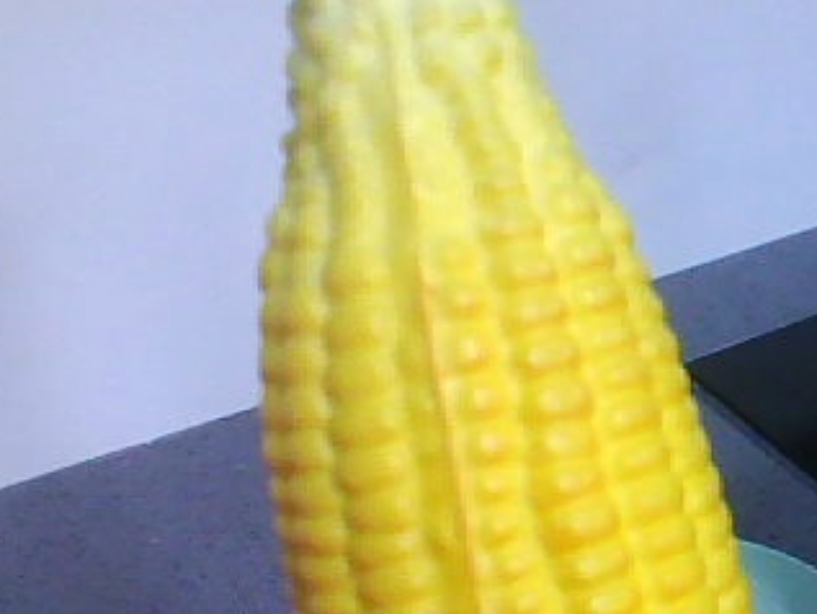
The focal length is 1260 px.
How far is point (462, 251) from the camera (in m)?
0.107
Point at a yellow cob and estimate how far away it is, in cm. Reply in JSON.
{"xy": [524, 604], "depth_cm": 10.7}
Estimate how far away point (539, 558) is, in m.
0.108
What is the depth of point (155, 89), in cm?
63.0
